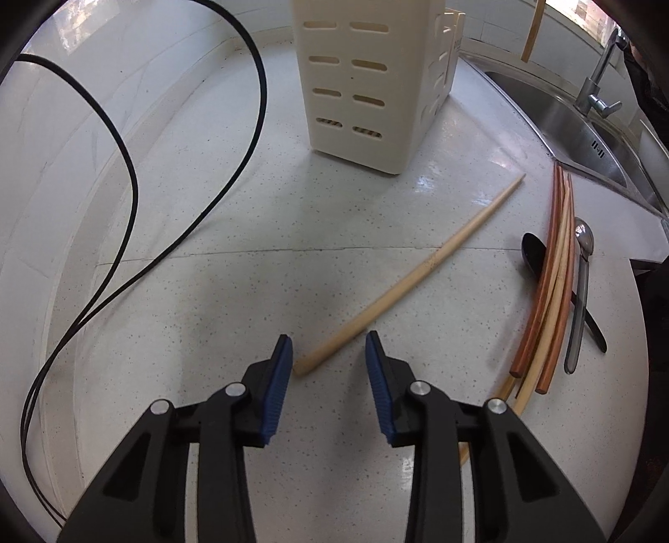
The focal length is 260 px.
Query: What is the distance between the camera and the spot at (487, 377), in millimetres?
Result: 116 millimetres
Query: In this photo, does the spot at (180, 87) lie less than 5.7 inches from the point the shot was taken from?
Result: no
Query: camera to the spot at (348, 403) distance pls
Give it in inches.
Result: 4.6 inches
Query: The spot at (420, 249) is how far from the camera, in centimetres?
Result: 14.8 centimetres
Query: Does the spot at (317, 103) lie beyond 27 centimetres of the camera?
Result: no
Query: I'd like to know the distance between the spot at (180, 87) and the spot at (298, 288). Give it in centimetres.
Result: 37.6 centimetres
